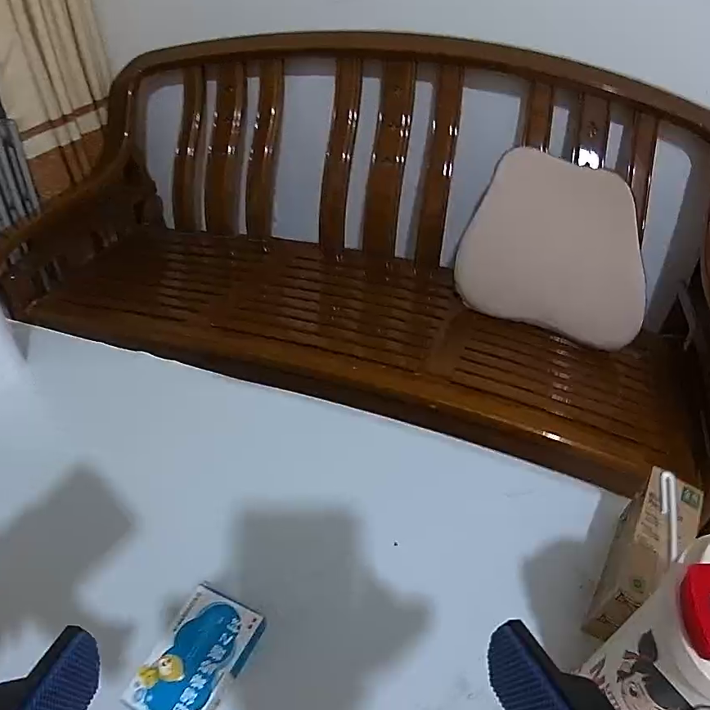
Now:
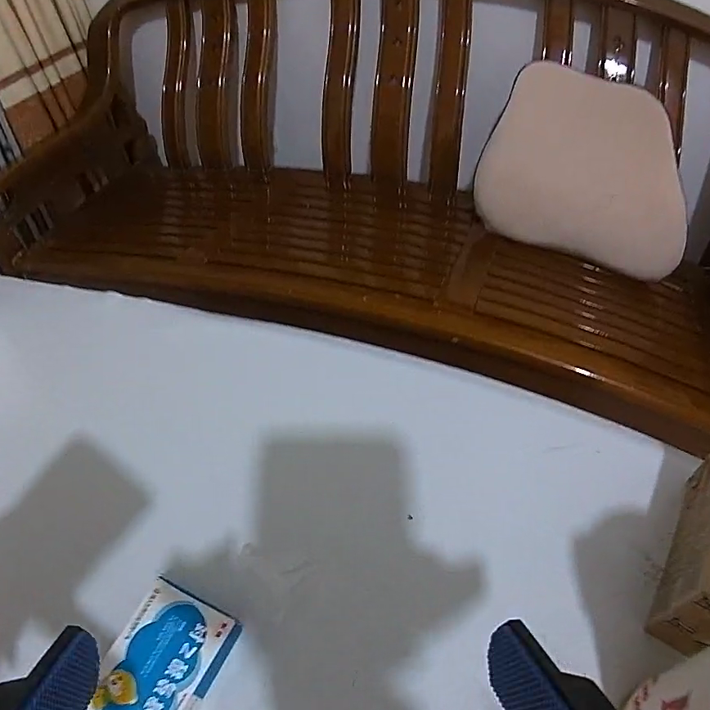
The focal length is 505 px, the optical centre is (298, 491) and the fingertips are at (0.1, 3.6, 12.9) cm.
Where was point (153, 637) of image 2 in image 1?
[197, 629]
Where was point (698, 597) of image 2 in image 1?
[616, 595]
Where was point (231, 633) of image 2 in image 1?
[259, 626]
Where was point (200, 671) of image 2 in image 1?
[235, 655]
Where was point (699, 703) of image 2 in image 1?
[612, 659]
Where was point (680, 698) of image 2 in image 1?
[600, 662]
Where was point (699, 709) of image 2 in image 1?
[612, 662]
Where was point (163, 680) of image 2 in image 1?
[205, 661]
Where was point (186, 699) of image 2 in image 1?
[224, 677]
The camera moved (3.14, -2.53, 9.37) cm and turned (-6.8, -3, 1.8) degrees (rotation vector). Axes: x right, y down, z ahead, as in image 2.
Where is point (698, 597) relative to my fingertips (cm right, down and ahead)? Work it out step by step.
In image 1: (616, 595)
Lens distortion: too large to triangulate
Depth: about 19.7 cm
Right of the camera: about 20.9 cm
Down from the camera: about 5.5 cm
From the fingertips = (right, down, depth) - fingertips = (20.9, 5.5, 19.7) - (0.1, 3.6, 12.9) = (20.8, 1.9, 6.8) cm
Would closing now pinch that exact spot? no
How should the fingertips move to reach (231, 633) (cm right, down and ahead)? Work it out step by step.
In image 1: (259, 626)
Lens distortion: small
Corrected for the turn = (259, 626) rotated by (6.8, 3, -1.8) degrees = (289, 564)
Parallax in y = 564 - 633 = -69 px
Pixels from centre = 564 - 491 = 73 px
Depth = (focal length * move down - pixels from centre * move ahead) / parallax = (505 * (-2.53) - 73 * 9.37) / (-69) = (-1277.65 - 684.01) / (-69) = -1961.66 / (-69) = 28.4 cm
Right of the camera: about -3.9 cm
Down from the camera: about 8.3 cm
From the fingertips = (right, down, depth) - fingertips = (-3.9, 8.3, 28.4) - (0.1, 3.6, 12.9) = (-4.0, 4.7, 15.5) cm
Would closing now pinch that exact spot? no
